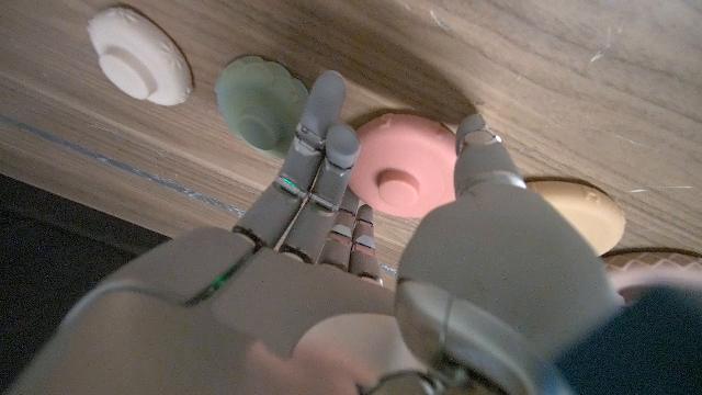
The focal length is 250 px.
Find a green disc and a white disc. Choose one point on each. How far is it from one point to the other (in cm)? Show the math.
Green disc: pixel (259, 101), depth: about 13.4 cm
White disc: pixel (139, 55), depth: about 13.4 cm
Difference in the image plane: about 6.9 cm
Depth difference = 13.4 - 13.4 = 0.0 cm
Distance = sqrt(difference in the image plane^2 + depth difference^2) = sqrt(6.9^2 + 0.0^2) = 6.9 cm
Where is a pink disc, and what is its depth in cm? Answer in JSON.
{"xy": [397, 176], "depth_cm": 14.8}
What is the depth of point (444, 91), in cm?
12.5
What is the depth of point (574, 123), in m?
0.12
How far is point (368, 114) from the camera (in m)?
0.15
